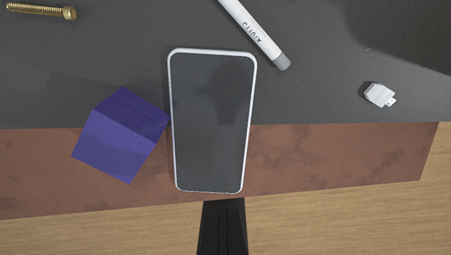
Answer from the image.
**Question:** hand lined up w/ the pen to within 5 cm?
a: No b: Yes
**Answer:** a

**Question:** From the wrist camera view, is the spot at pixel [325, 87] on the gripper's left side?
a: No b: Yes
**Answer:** a

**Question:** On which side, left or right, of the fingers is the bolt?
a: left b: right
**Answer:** a

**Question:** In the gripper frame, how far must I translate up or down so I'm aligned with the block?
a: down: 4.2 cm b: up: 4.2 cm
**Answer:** b

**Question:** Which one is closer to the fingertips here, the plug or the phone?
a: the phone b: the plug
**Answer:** a

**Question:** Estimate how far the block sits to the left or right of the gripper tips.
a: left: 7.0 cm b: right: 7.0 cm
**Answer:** a

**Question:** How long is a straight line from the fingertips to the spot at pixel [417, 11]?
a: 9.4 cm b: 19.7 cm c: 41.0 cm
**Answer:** b

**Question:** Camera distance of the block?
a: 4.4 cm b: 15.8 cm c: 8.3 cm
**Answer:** b

